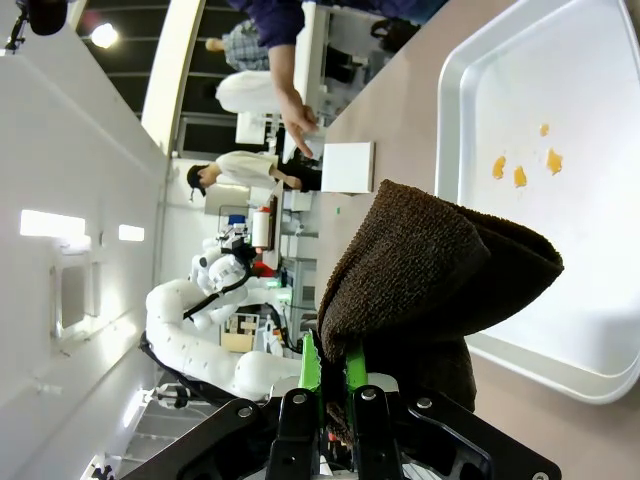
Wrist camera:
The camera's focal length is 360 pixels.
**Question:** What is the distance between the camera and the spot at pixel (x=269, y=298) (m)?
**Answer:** around 2.452 meters

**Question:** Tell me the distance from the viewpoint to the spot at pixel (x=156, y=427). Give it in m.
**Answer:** around 3.890 meters

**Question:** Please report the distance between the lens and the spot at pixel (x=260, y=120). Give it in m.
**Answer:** around 4.546 meters

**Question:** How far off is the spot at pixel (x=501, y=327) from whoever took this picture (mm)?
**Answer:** around 341 millimeters

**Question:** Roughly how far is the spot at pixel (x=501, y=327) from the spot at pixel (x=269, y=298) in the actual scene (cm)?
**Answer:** around 219.3 centimeters

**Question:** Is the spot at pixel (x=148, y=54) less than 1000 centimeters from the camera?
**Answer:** yes

